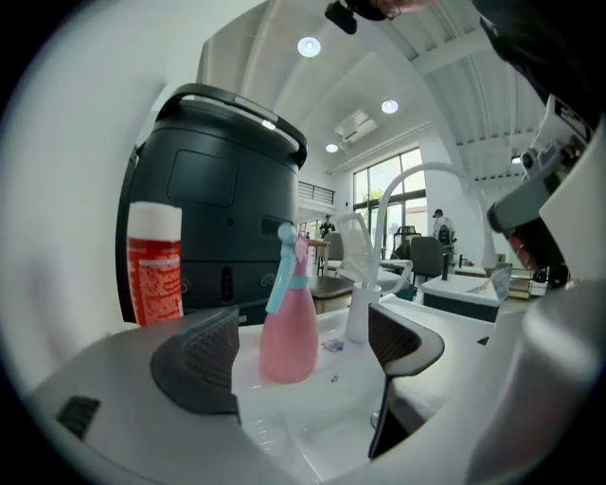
The straight-line distance between the small white pump dispenser at pixel (x=356, y=307) and the bottle at pixel (x=289, y=332) is 6.3 inches.
The straight-line distance between the point at (x=251, y=242) and the point at (x=294, y=116) is 236.5 inches.
The straight-line distance between the point at (x=336, y=143) and the point at (x=331, y=121) is 45.7 inches.
The straight-line distance between the point at (x=235, y=264) and the point at (x=244, y=337) is 7.3 inches.
Of the small white pump dispenser at pixel (x=356, y=307) and the bottle at pixel (x=289, y=332), the more distant from the viewpoint is the small white pump dispenser.
Depth-wise, of the point at (x=251, y=242) and the point at (x=383, y=209), the nearer is the point at (x=383, y=209).
